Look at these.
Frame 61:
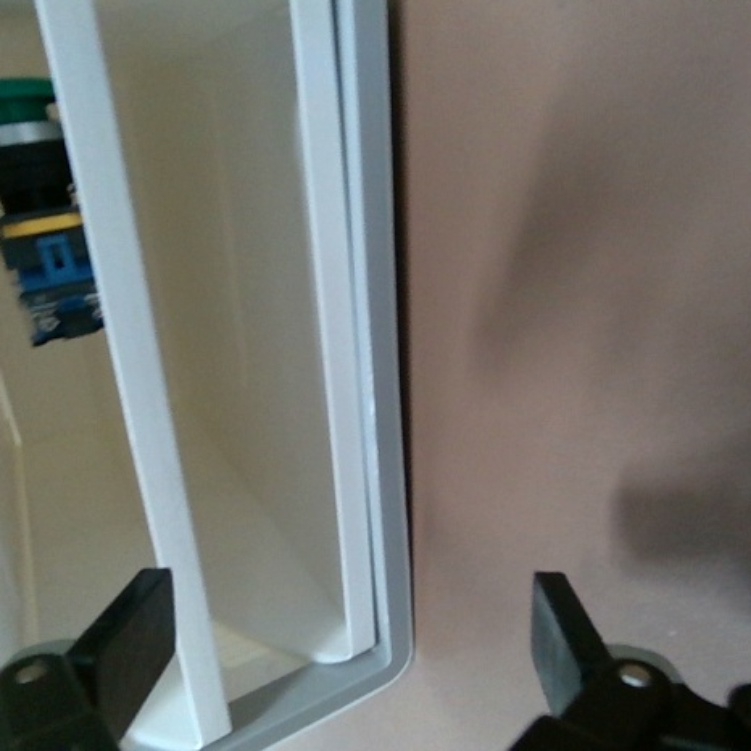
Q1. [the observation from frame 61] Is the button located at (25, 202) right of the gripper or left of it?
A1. left

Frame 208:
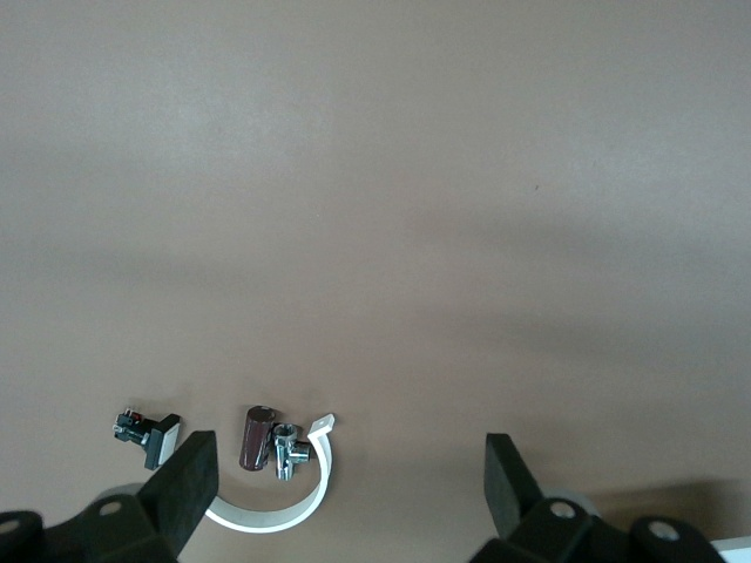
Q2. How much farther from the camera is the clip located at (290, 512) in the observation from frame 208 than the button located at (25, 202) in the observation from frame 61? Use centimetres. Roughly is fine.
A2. 32 centimeters

